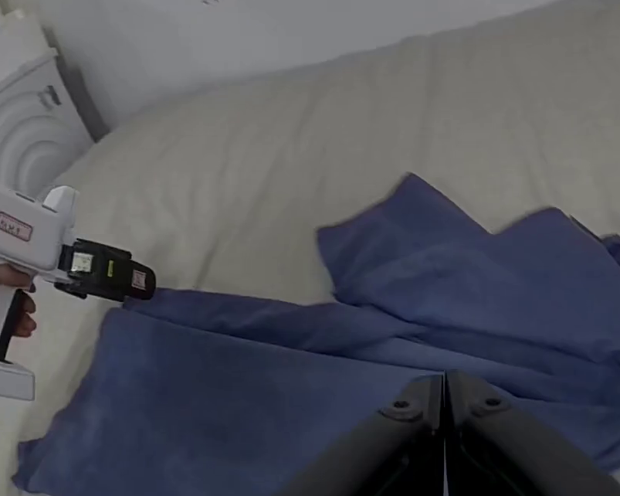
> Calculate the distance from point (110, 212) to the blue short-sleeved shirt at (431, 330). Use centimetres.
approximately 66.8 cm
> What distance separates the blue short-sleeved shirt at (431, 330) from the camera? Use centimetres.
approximately 30.5 cm
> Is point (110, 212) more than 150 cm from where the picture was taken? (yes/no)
no
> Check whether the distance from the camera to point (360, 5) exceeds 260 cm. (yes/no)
no
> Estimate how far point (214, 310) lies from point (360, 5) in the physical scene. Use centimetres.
approximately 96.5 cm
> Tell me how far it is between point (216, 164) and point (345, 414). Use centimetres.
approximately 55.6 cm
